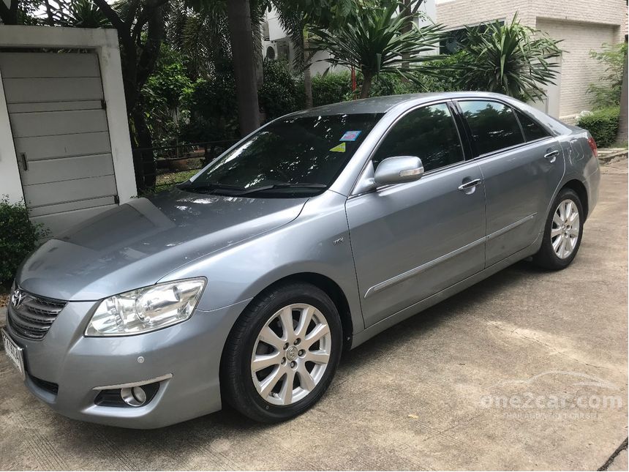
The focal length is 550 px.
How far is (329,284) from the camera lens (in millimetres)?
3037

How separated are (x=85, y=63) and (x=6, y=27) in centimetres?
80

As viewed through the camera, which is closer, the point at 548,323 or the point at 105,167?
the point at 548,323

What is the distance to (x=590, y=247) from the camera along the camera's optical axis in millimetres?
5520

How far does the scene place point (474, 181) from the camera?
12.5 feet

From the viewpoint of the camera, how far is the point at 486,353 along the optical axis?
3.48 meters

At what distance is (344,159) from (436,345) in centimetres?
137

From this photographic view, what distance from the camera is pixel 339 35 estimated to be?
701 cm

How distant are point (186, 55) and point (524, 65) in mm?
8772

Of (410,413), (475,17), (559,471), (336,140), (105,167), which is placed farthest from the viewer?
(475,17)

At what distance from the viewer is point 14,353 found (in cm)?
276

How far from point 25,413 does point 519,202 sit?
11.7 ft

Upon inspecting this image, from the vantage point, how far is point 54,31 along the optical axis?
5527 millimetres

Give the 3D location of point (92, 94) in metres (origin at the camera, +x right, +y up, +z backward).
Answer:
(-2.41, 1.54, -6.01)

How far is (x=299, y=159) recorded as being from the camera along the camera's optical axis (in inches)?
139

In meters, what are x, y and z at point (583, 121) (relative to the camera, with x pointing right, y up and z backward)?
(6.36, 2.72, -13.11)

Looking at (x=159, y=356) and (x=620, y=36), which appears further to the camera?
(x=620, y=36)

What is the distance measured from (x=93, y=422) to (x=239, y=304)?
846mm

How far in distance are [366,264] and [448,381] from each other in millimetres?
824

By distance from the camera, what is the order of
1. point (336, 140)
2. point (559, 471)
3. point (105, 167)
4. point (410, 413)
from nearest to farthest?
point (559, 471), point (410, 413), point (336, 140), point (105, 167)

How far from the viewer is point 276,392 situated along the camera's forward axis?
112 inches

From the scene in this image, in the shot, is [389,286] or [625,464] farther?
[389,286]

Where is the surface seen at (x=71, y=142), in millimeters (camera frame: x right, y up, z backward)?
(-2597, 1000, -5922)
